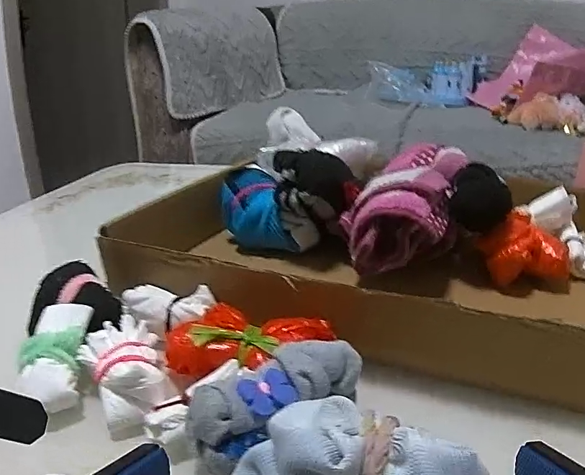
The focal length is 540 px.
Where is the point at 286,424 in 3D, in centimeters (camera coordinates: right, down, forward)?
(-0.2, 5.6, 15.6)

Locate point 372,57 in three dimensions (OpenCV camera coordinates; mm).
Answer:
(248, -595, 1682)

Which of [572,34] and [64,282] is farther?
[572,34]

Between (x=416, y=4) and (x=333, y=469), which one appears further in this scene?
(x=416, y=4)

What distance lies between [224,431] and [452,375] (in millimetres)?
110

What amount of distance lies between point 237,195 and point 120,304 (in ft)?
0.431

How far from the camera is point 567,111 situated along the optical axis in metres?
1.140

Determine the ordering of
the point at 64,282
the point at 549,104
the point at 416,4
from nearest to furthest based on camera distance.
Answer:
the point at 64,282 → the point at 549,104 → the point at 416,4

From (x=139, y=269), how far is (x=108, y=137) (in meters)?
2.188

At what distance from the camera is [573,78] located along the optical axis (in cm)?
119.0

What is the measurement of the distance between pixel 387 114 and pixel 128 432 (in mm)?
1261

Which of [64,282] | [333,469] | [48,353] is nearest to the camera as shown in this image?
[333,469]

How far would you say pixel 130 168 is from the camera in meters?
0.733

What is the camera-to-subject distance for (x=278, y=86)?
5.930 feet

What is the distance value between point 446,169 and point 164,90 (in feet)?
4.121

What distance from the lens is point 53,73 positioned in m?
2.304

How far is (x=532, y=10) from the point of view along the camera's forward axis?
4.675ft

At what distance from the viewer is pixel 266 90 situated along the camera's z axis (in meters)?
1.750

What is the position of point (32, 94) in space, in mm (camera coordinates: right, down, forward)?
(-1299, -751, 2399)

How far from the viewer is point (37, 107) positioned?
2417mm

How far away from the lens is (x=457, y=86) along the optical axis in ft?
4.763

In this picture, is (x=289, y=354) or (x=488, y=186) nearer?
(x=289, y=354)

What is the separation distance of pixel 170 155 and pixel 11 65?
634 millimetres
